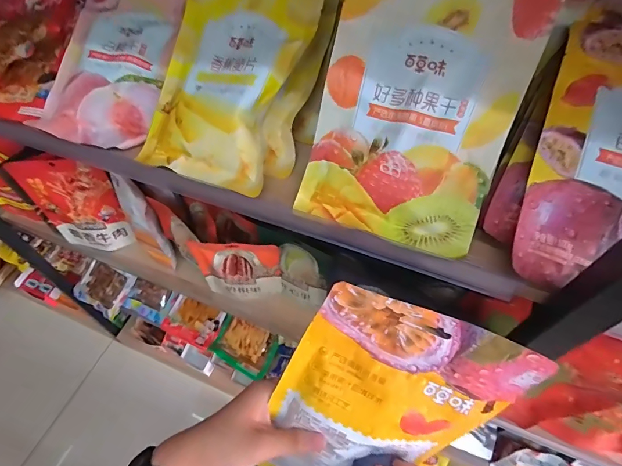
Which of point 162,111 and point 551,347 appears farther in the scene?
point 162,111

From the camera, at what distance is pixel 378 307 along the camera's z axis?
0.863ft

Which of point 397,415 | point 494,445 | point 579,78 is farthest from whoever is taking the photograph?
point 494,445

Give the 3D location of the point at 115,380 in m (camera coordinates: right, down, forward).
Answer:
(-0.738, 0.555, 1.391)

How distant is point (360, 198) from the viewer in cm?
36.9

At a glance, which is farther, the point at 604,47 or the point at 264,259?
the point at 264,259

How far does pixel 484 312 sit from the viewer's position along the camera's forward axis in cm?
51.1

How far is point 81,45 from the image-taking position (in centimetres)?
47.3

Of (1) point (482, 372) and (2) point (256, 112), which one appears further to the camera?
(2) point (256, 112)

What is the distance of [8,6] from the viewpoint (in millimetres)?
546

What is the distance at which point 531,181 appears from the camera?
337 mm

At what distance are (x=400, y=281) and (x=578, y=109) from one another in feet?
0.98

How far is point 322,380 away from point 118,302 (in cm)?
89.1

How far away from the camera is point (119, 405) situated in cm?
138.4

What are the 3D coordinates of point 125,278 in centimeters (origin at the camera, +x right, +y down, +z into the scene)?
(-52.1, 12.7, 103.8)

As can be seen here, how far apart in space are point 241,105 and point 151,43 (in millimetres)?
181

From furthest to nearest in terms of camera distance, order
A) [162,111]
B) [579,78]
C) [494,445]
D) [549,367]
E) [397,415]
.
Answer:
[494,445]
[162,111]
[579,78]
[397,415]
[549,367]

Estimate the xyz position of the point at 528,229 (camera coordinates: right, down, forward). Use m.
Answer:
(0.178, -0.003, 0.327)

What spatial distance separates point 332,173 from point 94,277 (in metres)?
0.94

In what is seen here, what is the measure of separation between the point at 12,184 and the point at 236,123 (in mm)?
541

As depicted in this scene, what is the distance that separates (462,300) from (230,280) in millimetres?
363

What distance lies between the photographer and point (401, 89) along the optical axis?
0.35 m

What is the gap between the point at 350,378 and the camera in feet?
1.01
